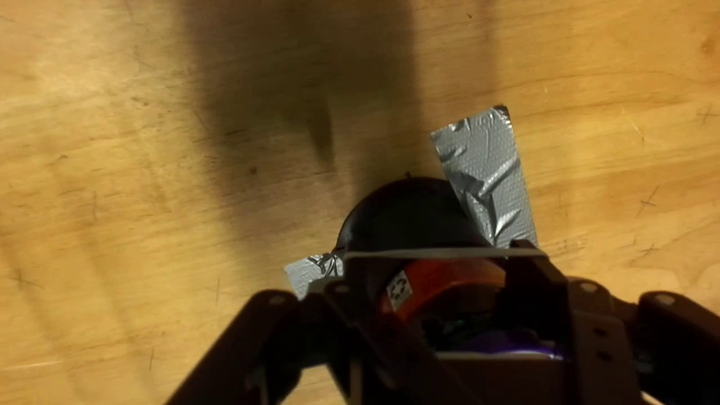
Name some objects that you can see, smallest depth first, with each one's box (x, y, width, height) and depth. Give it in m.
- silver duct tape: [431, 107, 106, 141]; 0.259 m
- silver duct tape: [284, 253, 59, 46]; 0.269 m

